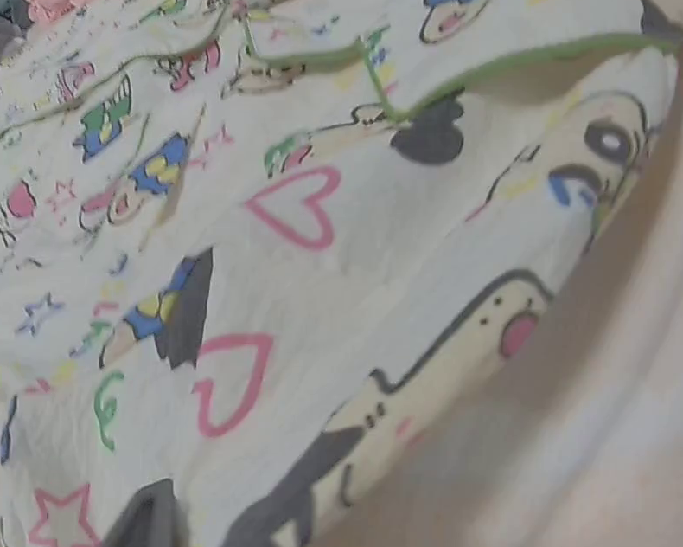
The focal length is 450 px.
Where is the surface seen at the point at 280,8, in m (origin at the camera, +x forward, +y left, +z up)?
(0.208, 0.023, 0.134)

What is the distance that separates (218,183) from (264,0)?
121 mm

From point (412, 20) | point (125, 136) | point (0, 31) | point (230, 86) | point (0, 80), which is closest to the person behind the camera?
point (412, 20)

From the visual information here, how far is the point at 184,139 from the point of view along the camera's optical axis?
0.179 metres

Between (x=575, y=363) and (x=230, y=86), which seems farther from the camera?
(x=230, y=86)

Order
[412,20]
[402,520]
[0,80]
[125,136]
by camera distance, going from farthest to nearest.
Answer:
1. [0,80]
2. [125,136]
3. [412,20]
4. [402,520]

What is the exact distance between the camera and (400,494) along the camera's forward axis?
0.096 metres

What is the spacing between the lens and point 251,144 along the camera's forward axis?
159mm

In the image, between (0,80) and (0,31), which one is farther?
(0,31)

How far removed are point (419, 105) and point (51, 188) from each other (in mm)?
206

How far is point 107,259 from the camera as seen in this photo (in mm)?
159

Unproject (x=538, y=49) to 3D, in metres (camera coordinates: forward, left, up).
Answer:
(0.101, -0.049, 0.050)

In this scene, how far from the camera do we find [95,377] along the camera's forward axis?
110mm

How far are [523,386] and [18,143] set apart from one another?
340mm

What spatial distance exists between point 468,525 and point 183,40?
257mm

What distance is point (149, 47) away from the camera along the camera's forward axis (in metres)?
0.234

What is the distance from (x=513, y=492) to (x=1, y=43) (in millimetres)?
810

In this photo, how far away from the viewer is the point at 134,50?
23.9 cm

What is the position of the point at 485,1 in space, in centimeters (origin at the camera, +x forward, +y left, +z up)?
(12.1, -4.6, 7.6)

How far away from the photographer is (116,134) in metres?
0.207

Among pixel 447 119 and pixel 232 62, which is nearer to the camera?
pixel 447 119

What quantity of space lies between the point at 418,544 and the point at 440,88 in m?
0.101

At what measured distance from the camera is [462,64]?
0.108 metres
